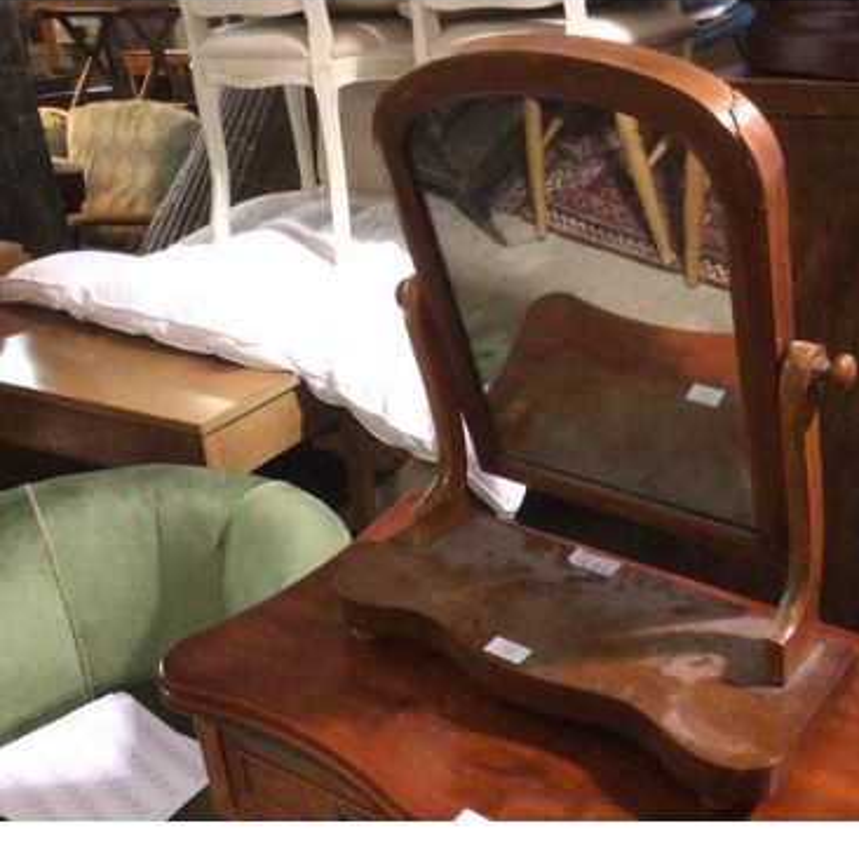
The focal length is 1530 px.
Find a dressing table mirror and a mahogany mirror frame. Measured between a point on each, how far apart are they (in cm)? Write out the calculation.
Dressing table mirror: at (606, 404), depth ≈ 150.4 cm
Mahogany mirror frame: at (745, 238), depth ≈ 124.7 cm
Difference in the image plane ≈ 17.0 cm
Depth difference = 150.4 − 124.7 = 25.7 cm
Straight-line distance = √(difference in the image plane² + depth difference²) = √(17.0² + 25.7²) = 30.8 cm
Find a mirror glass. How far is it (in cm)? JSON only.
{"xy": [590, 294], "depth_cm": 146.0}
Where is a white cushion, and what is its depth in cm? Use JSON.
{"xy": [550, 24], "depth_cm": 266.6}
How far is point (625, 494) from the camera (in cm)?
151.4
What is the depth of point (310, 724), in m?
1.47
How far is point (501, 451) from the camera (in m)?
1.61
